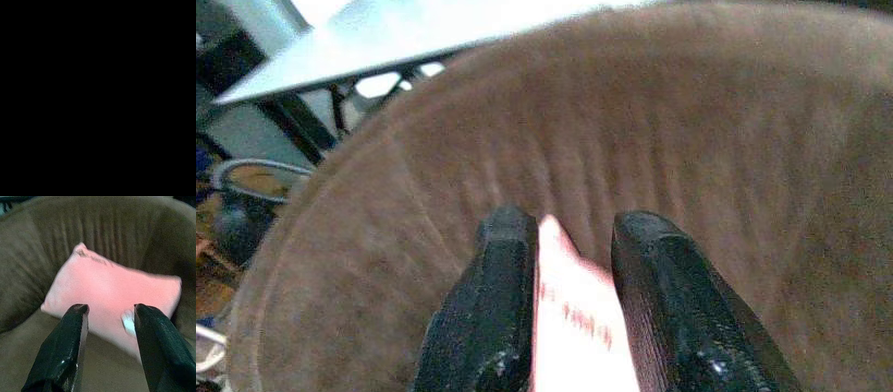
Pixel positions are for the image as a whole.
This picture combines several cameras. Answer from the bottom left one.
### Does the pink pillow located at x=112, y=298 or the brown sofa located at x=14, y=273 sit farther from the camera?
The brown sofa

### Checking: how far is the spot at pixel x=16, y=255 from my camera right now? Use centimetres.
55.4 centimetres

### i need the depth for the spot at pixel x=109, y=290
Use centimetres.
48.1 centimetres

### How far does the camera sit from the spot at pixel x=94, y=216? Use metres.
0.579 metres

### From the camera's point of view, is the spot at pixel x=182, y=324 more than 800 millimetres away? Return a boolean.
False

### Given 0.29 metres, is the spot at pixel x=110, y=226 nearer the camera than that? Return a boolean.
False

